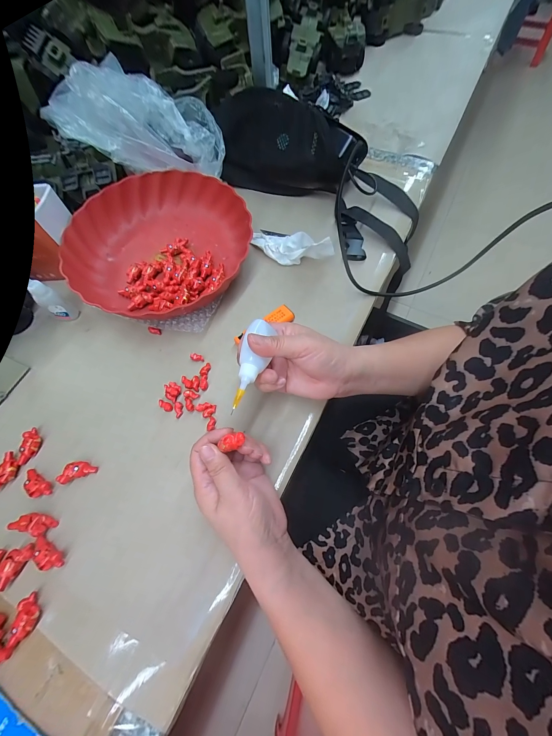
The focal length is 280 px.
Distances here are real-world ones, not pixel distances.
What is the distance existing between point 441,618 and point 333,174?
0.531 metres

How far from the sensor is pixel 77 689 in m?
0.230

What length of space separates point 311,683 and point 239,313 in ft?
1.189

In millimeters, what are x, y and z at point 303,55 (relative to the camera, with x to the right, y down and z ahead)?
(60, -692, 618)

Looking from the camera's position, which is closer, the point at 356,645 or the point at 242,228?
the point at 356,645

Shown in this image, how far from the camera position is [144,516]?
0.916 ft

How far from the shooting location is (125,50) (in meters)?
0.503

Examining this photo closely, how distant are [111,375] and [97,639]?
0.255 metres

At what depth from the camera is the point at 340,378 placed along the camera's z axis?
0.278 m

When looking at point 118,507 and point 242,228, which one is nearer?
point 118,507

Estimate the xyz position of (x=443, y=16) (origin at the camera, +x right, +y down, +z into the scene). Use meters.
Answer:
(0.470, -0.986, 0.784)

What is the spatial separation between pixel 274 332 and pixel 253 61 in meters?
0.633

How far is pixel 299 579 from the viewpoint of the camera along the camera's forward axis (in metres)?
0.233

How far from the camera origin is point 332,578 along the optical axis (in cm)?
35.3

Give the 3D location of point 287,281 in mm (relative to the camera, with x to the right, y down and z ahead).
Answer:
(16, -124, 397)

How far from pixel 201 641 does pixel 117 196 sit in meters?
0.550

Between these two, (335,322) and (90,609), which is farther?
(335,322)

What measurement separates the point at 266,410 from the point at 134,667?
0.813 feet

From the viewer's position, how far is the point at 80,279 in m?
0.368

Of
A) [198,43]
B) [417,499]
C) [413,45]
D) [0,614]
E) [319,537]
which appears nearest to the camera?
[417,499]

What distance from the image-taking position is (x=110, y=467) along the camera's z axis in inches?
11.87

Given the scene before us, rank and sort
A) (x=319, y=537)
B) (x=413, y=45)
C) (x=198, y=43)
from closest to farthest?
(x=319, y=537), (x=198, y=43), (x=413, y=45)

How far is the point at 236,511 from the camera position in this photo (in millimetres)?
226
